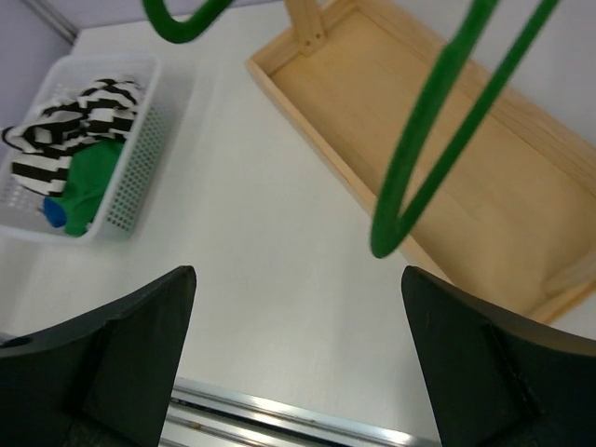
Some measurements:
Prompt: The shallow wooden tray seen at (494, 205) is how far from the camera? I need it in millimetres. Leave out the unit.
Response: 465

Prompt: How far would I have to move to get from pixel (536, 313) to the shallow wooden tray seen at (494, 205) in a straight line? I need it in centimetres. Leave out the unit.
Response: 14.3

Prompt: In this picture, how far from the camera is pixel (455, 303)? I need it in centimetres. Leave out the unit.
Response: 10.1

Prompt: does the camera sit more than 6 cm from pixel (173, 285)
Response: Yes.

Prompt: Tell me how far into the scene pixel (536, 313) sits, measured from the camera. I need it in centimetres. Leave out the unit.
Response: 38.8

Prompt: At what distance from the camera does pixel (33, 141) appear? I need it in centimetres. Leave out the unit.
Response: 55.7

